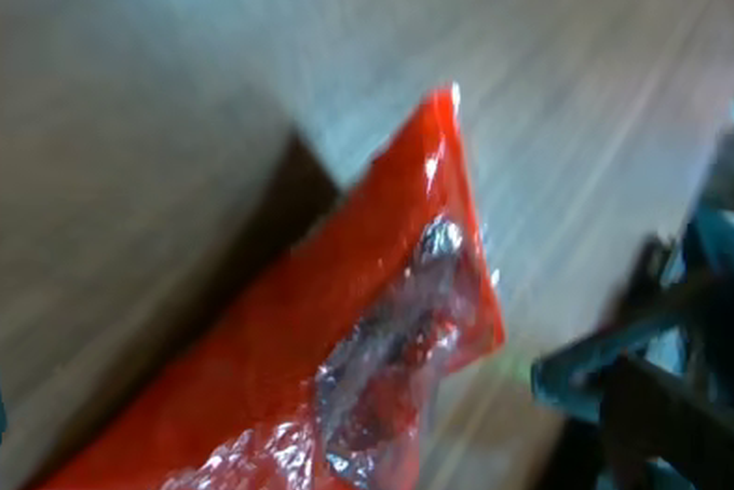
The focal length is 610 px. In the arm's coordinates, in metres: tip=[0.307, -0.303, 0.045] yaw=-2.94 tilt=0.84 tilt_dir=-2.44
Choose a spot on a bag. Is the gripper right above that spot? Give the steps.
Bag: at (338, 340)
Spot straight below the gripper: (115, 301)
Error right in the image ~ 0.039 m
Error up in the image ~ -0.010 m
Image right, in the arm's axes = (cos(yaw), sin(yaw)) = (cos(-2.94), sin(-2.94)) = (-0.980, -0.200)
Image up, in the arm's axes = (-sin(yaw), cos(yaw)) = (0.200, -0.980)
Move = error right * image right + error up * image up = 0.039 * (-0.980, -0.200) + (-0.010) * (0.200, -0.980) = (-0.040, 0.002) m
Target = tip + move = (0.307, -0.303) + (-0.040, 0.002) = (0.267, -0.301) m
Length of the move = sqrt((-0.040)**2 + 0.002**2) = 0.040 m
Lined up (within 0.02 m)? 0.040 >= 0.02, so no
